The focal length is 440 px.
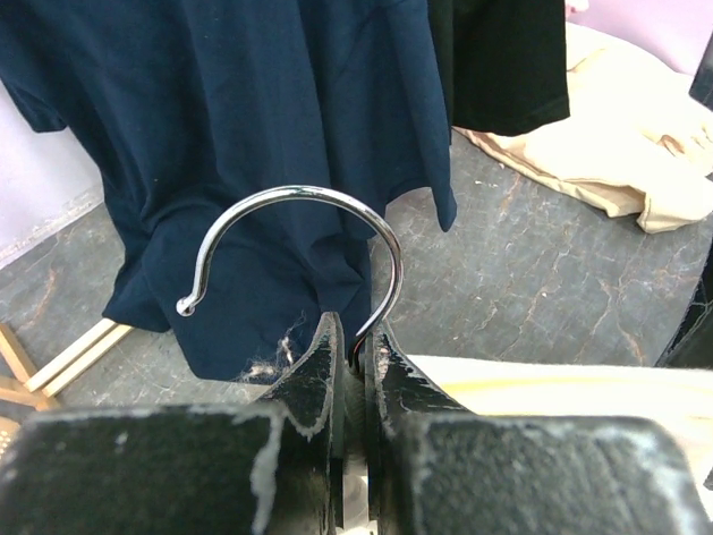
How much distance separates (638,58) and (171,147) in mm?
620

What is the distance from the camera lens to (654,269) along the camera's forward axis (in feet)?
1.75

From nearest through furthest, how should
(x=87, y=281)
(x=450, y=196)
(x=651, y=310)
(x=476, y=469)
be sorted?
(x=476, y=469) → (x=450, y=196) → (x=651, y=310) → (x=87, y=281)

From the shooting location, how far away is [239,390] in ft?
1.71

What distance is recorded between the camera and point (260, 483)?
31 millimetres

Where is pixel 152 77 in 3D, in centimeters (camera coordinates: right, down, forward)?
(-17.3, -16.1, 37.4)

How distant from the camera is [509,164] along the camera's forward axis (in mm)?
624

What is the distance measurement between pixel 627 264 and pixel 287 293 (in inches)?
16.67

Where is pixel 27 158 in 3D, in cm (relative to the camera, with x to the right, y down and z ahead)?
(-43.0, -14.3, 57.9)

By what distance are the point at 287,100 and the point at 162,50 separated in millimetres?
131

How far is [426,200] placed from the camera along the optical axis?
617 millimetres

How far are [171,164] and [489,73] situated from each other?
335mm

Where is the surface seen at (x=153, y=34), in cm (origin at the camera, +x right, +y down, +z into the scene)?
(-15.5, -17.8, 33.7)

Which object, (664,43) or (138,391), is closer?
(138,391)

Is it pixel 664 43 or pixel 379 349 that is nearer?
pixel 379 349

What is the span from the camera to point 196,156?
0.48 meters

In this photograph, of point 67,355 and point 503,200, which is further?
point 503,200

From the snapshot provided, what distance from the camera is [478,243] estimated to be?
1.890ft

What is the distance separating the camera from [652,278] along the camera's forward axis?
0.53m

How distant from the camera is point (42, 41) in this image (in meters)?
0.39

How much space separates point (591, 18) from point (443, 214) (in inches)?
19.40

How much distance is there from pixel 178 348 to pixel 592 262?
529 millimetres

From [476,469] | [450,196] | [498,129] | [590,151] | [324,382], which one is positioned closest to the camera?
[476,469]
